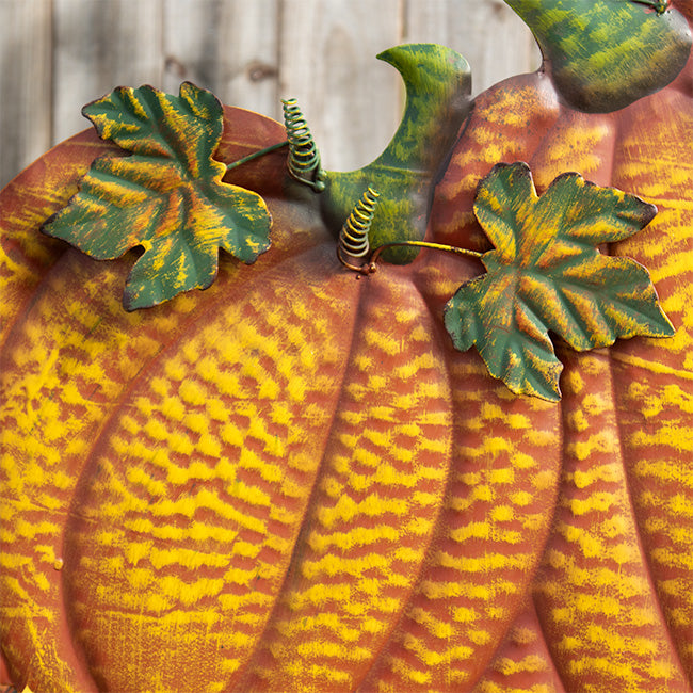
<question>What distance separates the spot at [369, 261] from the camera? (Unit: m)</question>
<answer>approximately 0.570 metres</answer>
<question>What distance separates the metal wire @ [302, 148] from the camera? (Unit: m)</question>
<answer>approximately 0.560 metres</answer>
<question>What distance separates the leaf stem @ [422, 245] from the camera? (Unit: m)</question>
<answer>approximately 0.555 metres</answer>
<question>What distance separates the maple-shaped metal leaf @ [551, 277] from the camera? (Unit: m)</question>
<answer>approximately 0.548 metres</answer>
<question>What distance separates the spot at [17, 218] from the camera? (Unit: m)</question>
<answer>approximately 0.593 metres</answer>
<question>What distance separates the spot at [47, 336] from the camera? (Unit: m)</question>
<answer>approximately 0.586 metres</answer>
